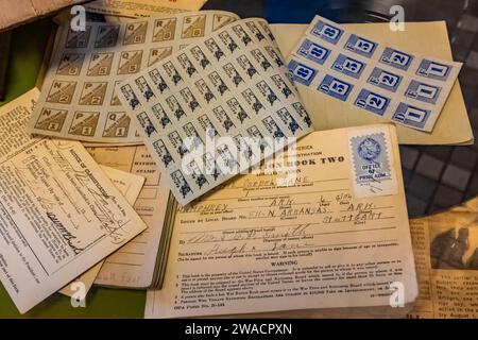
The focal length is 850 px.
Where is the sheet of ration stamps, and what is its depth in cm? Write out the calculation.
Pixel: (106, 68)
Edge pixels: (28, 130), (219, 11)
Span in pixels = √((219 − 28)² + (130 − 11)²) = 225 px
True span ≈ 12.7 cm
Distance = focal length × true span ÷ span in pixels = 850 × 12.7 ÷ 225 = 48.0 cm
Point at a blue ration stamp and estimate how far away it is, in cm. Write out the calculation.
Pixel: (372, 102)
Edge pixels: (357, 97), (387, 106)
Span in pixels = √((387 − 357)² + (106 − 97)²) = 31 px
True span ≈ 1.7 cm
Distance = focal length × true span ÷ span in pixels = 850 × 1.7 ÷ 31 = 46.6 cm
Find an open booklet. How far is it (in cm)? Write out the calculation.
Pixel: (297, 235)
Edge pixels: (149, 292), (404, 194)
Span in pixels = √((404 − 149)² + (292 − 194)²) = 273 px
True span ≈ 14.0 cm
Distance = focal length × true span ÷ span in pixels = 850 × 14.0 ÷ 273 = 43.6 cm
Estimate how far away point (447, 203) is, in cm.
44.7
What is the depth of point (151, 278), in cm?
43.2
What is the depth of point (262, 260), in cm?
43.4
